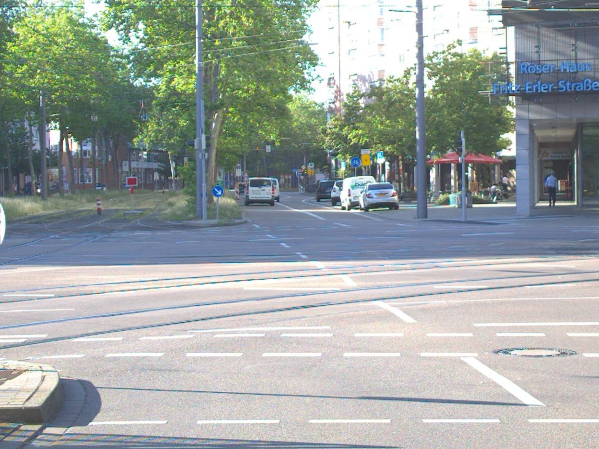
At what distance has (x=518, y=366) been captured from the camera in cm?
1342

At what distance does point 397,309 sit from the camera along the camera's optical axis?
63.4 feet

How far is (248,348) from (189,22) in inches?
2109

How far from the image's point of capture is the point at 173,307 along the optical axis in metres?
20.3

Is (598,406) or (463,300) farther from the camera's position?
(463,300)

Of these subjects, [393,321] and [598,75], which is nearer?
[393,321]

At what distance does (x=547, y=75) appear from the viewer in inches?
2521

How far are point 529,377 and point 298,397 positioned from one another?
7.13 feet

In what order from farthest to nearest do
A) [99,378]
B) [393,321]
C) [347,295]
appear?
1. [347,295]
2. [393,321]
3. [99,378]

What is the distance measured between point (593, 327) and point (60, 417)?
7883 millimetres

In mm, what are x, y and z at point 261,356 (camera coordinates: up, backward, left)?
(-1159, -14244, 336)

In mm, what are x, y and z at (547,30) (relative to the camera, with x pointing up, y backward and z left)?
(7764, -64113, -9963)

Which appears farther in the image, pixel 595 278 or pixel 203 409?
pixel 595 278

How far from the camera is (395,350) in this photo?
14.9 m

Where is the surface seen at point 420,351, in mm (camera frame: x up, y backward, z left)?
(-1156, -14687, -1106)

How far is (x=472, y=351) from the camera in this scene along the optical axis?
14.6 meters

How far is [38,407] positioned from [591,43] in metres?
54.5

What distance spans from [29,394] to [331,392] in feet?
7.43

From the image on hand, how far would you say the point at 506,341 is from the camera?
15556 millimetres

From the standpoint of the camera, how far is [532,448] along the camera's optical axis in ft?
30.6

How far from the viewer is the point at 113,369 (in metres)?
13.4

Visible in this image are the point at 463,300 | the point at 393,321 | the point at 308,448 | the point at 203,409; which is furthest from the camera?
the point at 463,300

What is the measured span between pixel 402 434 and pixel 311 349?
17.1 feet
